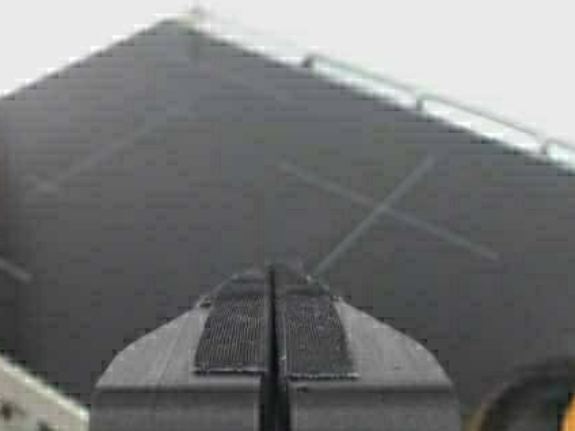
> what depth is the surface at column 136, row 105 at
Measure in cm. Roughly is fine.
96
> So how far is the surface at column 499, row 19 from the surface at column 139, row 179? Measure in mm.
397
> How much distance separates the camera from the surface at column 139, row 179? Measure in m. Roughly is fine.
0.85
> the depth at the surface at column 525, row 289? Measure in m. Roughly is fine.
0.78
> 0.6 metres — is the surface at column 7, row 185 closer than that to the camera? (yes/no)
No
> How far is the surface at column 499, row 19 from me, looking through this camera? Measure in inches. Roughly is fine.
36
